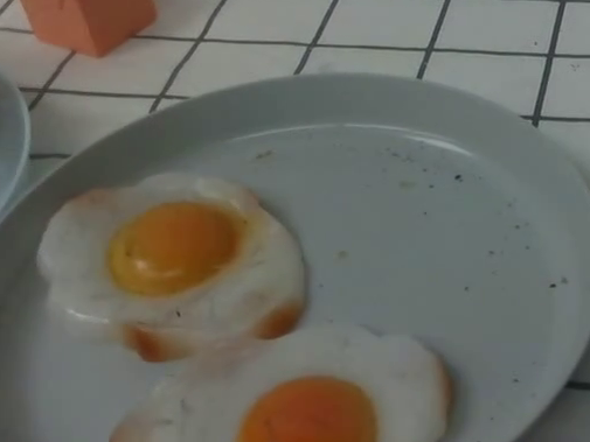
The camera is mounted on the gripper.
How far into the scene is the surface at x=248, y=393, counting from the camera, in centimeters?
about 29.4 centimeters
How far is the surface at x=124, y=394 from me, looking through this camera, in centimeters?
about 31.0 centimeters
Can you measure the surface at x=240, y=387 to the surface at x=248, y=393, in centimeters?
about 0.4 centimeters
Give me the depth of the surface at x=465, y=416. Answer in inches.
about 11.1 inches
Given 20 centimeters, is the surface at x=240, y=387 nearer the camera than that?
nope
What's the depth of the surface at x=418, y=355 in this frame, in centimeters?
about 29.4 centimeters
